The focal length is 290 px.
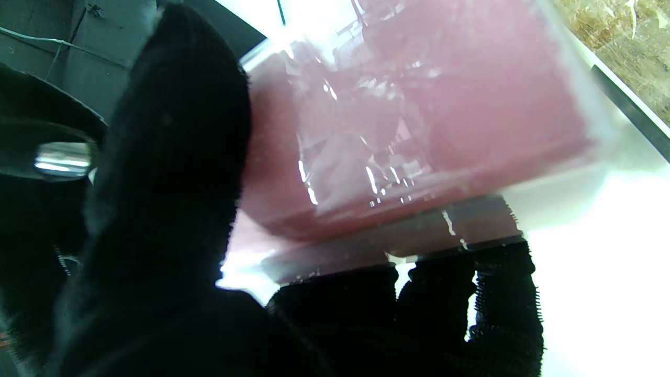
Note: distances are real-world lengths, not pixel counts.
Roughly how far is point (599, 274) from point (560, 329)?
0.338ft

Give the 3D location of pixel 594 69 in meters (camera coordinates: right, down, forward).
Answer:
(0.412, -0.199, 0.453)

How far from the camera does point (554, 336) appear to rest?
17.49 inches

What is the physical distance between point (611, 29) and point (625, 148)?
20.3 centimetres

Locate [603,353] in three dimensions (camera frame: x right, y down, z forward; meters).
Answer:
(0.383, 0.232, 0.405)

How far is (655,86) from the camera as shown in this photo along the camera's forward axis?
1.071ft

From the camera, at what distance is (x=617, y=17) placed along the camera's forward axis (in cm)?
31.5

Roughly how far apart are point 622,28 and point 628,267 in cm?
32.8

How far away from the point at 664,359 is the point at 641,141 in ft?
1.012

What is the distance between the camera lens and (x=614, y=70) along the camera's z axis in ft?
1.304

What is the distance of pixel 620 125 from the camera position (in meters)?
0.450

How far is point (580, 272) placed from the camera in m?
0.445

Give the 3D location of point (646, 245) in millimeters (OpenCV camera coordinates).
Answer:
(444, 76, 404)

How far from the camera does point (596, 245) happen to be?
440mm

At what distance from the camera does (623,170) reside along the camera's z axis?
1.436 feet

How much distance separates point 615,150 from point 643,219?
115 millimetres

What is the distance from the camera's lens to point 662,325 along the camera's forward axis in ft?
1.231
